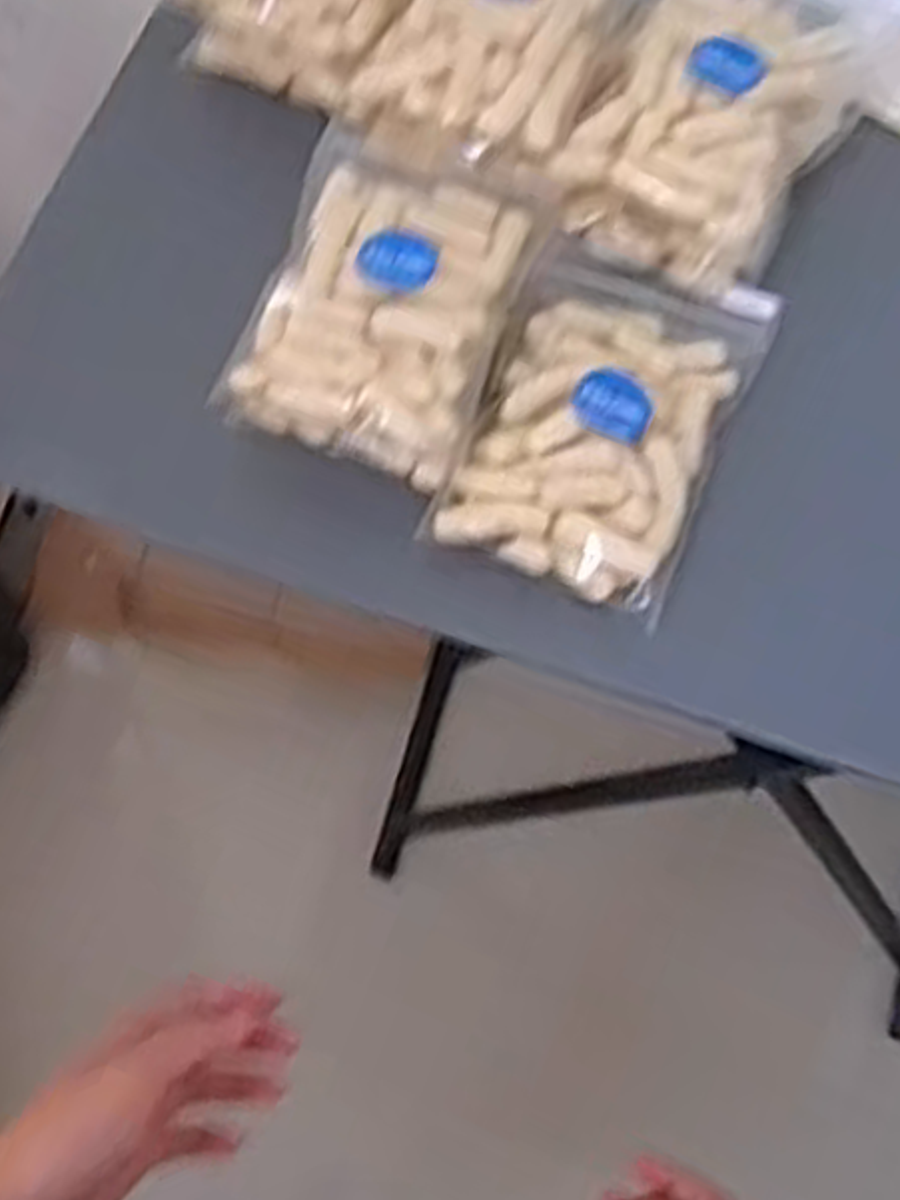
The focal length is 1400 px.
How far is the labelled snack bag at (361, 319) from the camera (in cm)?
52.7
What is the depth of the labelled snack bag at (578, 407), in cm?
51.8
